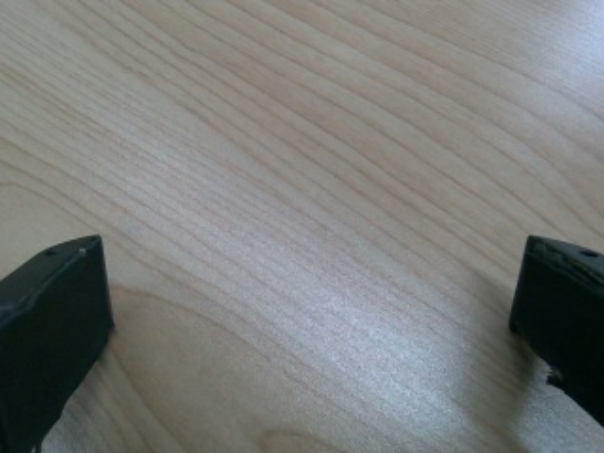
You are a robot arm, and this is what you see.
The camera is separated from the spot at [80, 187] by 11.0 centimetres.
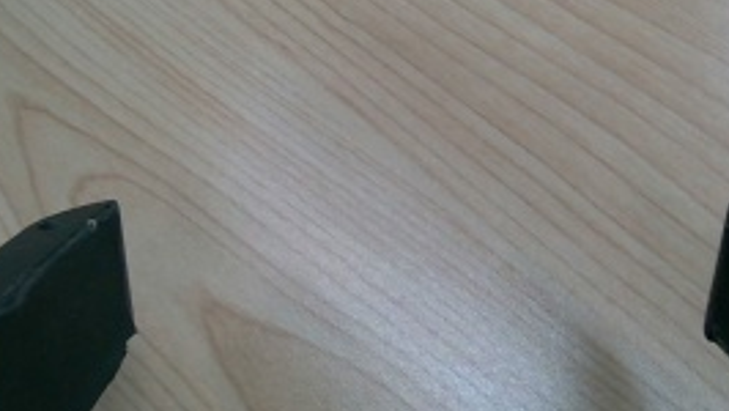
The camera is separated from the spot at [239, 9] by 15.8 centimetres.
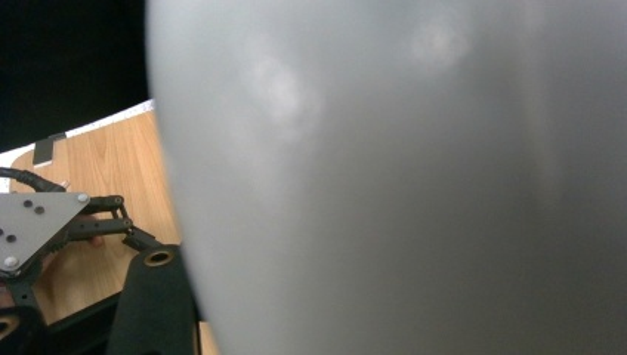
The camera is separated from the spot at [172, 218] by 34.4 centimetres.
